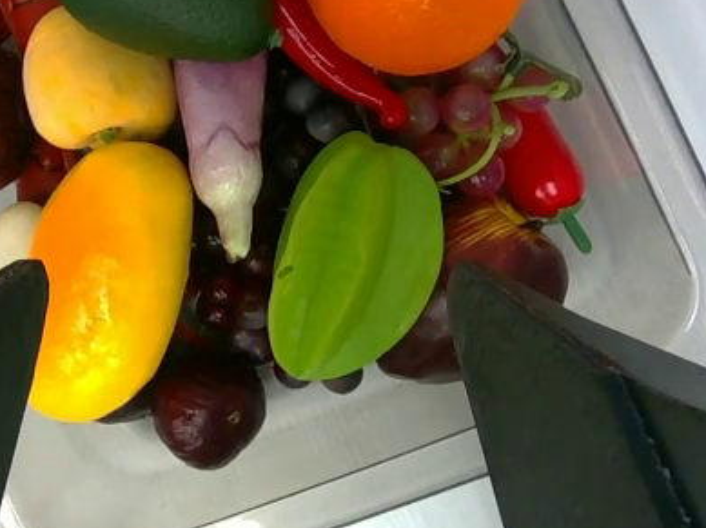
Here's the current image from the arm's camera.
Operator: Which side of centre would the white egg located at (4, 242) appear on in a copy of this photo wrongly mirrored left-to-right once, right or left?
Robot: right
Operator: In the camera's view, would moving the gripper a little to the right bring it sideways nearer to the white egg located at (4, 242)?
Robot: no
